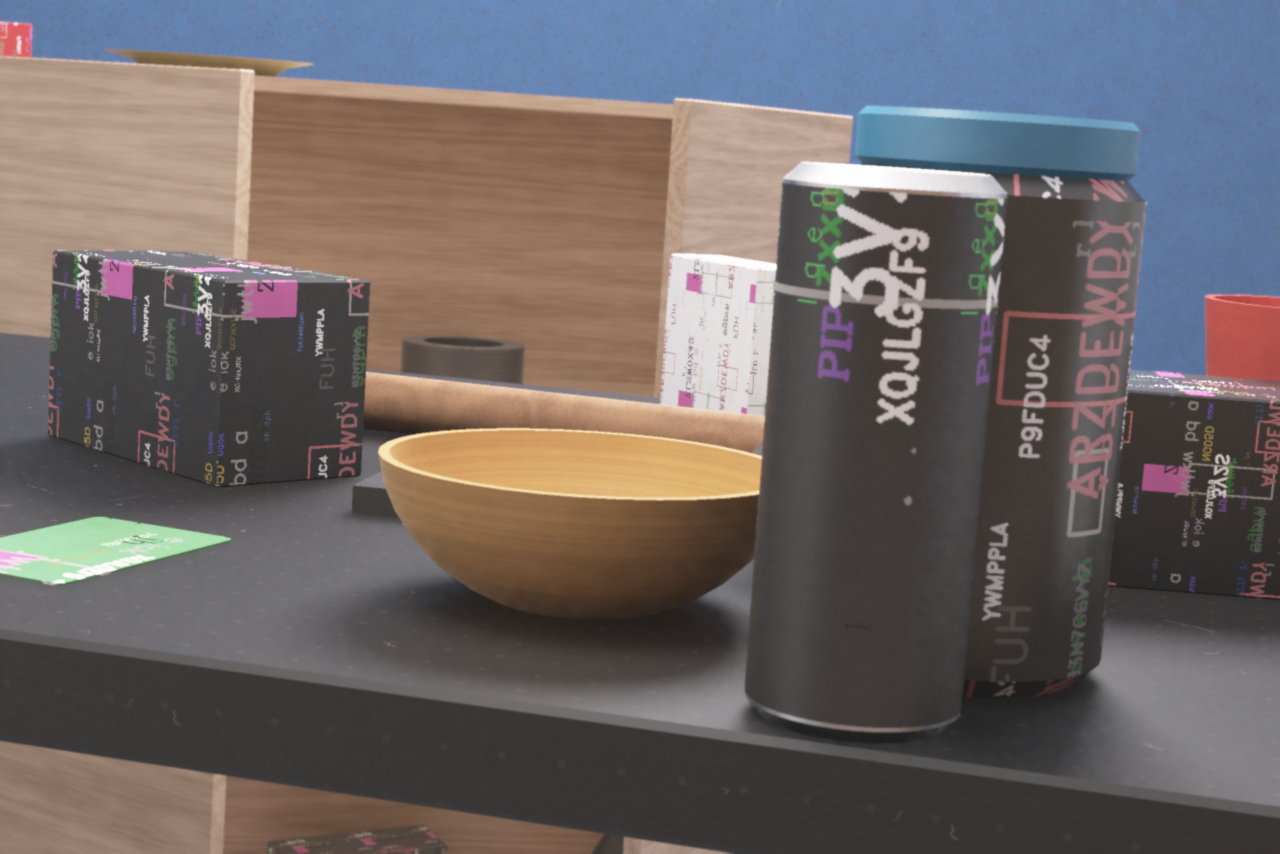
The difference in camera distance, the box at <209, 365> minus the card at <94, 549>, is 12.1 centimeters.
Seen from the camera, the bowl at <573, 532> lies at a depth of 56.8 centimeters.
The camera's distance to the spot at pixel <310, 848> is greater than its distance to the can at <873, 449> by 160.1 centimeters.
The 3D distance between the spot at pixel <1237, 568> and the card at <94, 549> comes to 36.7 centimeters.
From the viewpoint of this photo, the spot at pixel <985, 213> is 48.4 centimeters away.
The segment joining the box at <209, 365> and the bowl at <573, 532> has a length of 25.0 centimeters.
